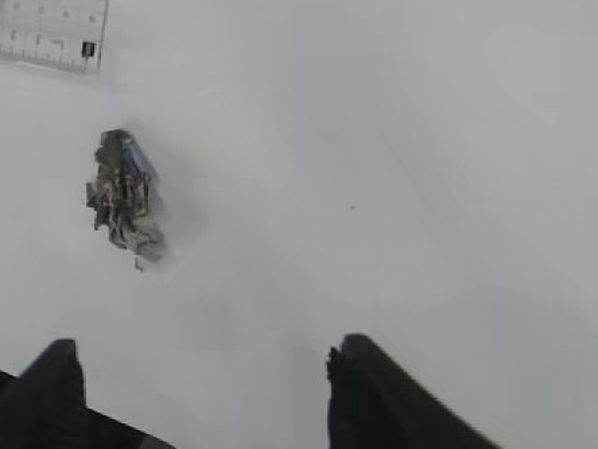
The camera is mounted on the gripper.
viewer distance to the ruler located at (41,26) = 244 mm
the ruler lateral side vs the fingertips = left
